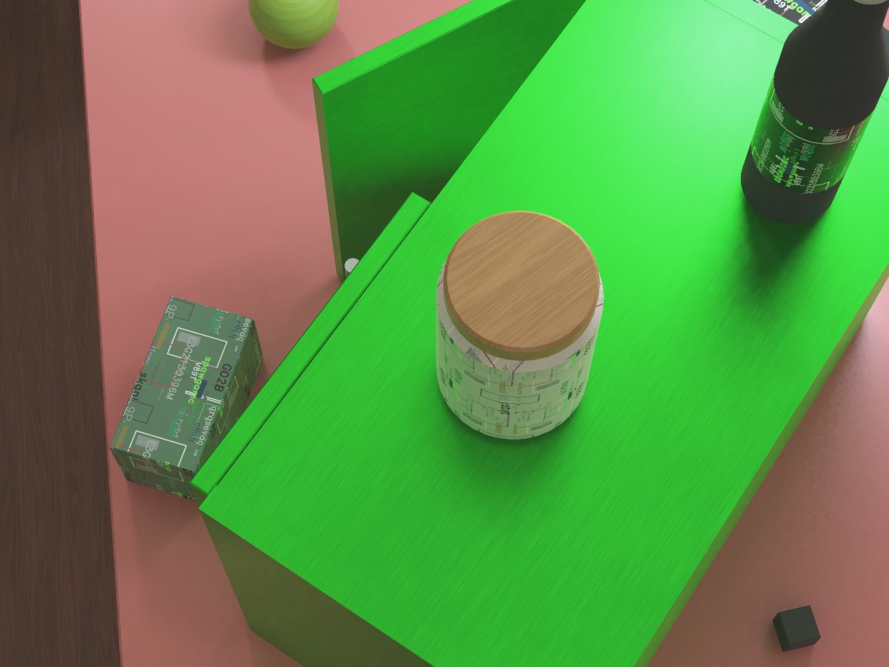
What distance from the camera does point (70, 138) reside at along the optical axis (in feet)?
7.965

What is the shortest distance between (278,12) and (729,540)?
0.556 meters

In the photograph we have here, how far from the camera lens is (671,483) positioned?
3.230ft

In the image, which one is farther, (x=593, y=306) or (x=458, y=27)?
(x=458, y=27)

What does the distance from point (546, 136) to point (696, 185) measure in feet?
0.326

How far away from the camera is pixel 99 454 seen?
7.344 feet

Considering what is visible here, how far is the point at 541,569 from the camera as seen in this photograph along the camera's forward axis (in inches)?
37.95

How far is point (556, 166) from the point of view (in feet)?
3.501

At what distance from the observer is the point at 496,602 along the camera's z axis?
0.956 m

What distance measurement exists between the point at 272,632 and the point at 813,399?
17.57 inches

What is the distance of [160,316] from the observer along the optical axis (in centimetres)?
134.7

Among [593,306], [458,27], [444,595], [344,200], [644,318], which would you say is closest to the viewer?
[593,306]

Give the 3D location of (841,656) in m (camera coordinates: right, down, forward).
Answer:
(0.290, 0.235, 1.241)

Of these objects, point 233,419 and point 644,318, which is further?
point 233,419

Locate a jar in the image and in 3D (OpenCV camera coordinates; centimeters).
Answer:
(517, 324), at (3.8, -0.5, 88.3)

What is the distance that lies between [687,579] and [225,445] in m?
0.277

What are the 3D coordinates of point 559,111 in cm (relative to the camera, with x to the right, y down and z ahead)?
(7.3, -14.1, 108.3)

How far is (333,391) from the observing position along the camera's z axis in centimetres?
100.6

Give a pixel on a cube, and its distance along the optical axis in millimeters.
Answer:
(796, 628), 1224 millimeters
